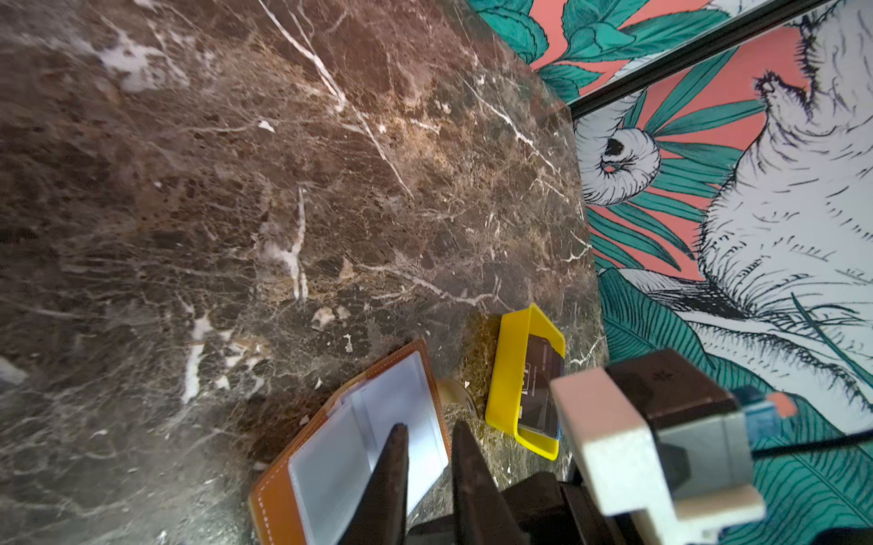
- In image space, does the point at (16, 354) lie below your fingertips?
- No.
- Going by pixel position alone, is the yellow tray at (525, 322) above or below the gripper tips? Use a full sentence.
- In the 2D image, the yellow tray at (525, 322) is above the gripper tips.
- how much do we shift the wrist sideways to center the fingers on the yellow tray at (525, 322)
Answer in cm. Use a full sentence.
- Lining my fingers up with the yellow tray at (525, 322) takes a sideways move of 11 centimeters to the right.
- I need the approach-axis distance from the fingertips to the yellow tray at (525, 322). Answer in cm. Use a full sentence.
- The remaining forward travel before the fingers are even with the yellow tray at (525, 322) is 20 centimeters.
